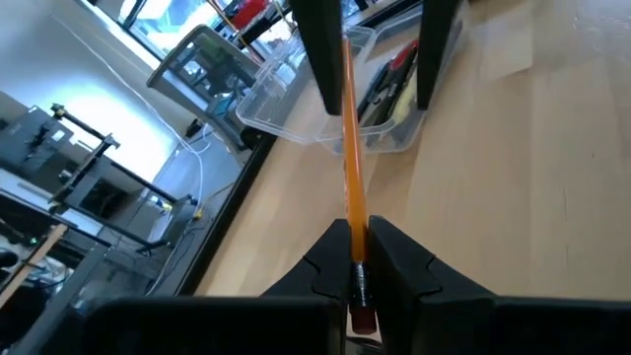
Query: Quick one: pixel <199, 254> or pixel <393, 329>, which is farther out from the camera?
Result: pixel <199, 254>
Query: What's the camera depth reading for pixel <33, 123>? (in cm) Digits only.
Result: 298.1
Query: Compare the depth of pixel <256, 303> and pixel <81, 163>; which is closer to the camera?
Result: pixel <256, 303>
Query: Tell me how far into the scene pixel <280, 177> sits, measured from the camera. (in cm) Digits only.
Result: 46.9
